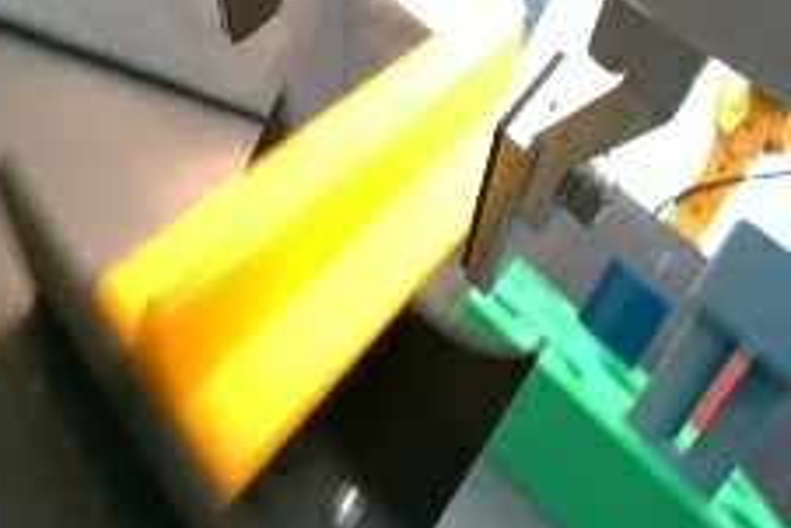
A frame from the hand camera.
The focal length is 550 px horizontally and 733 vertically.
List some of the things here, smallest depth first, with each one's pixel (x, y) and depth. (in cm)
- yellow plastic beam: [239, 316], 12.5 cm
- gray plastic part: [740, 302], 26.1 cm
- blue plastic block: [624, 309], 42.3 cm

